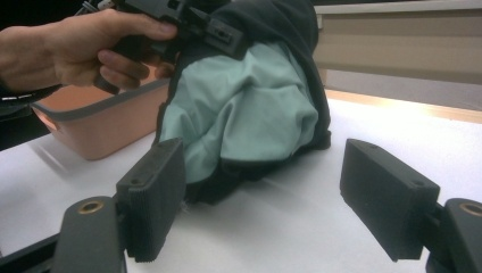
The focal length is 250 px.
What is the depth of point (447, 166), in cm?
29.2
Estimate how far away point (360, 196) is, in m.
0.086
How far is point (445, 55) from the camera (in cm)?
128.4
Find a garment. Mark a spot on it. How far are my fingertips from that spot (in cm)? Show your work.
Where the fingertips would meet: pixel (260, 150), depth ≈ 11.2 cm
Garment: pixel (247, 113), depth ≈ 21.4 cm
Ahead = object depth − fingertip depth = 21.4 − 11.2 = 10.2 cm
Right of the fingertips ≈ -0.3 cm
Down from the fingertips ≈ -2.7 cm
Straight-line distance = √(ahead² + right² + down²) = √(10.2² + (-0.3)² + (-2.7)²) = 10.6 cm
